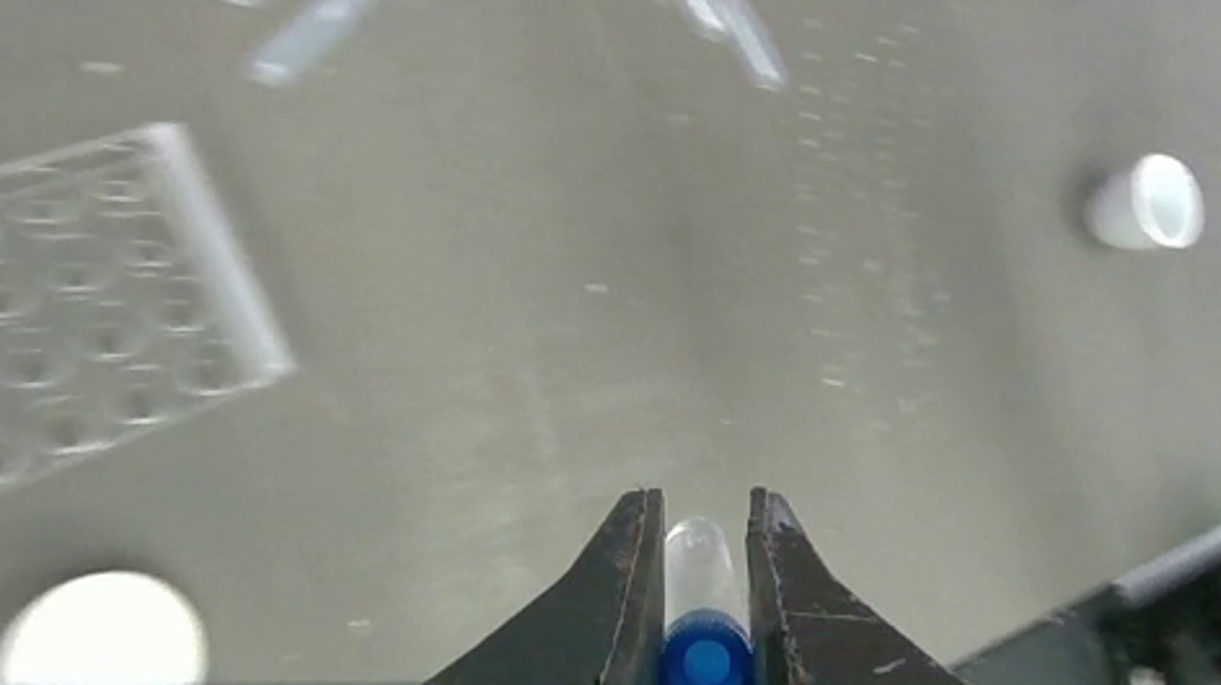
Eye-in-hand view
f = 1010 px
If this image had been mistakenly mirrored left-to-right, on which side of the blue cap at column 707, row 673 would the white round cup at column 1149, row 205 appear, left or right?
left
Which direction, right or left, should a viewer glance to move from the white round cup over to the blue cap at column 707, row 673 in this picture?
left
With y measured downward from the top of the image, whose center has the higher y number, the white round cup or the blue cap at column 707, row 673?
the blue cap
